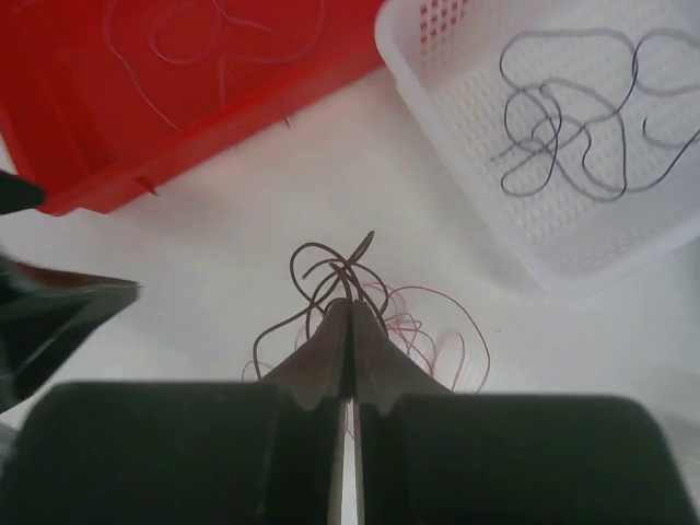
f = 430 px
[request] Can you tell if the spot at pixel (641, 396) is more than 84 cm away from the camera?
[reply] no
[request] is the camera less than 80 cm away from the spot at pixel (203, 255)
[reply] yes
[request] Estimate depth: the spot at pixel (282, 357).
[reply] 39.3 cm
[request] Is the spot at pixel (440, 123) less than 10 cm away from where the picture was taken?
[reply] no
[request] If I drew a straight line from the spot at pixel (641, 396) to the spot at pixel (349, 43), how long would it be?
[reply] 41.0 cm
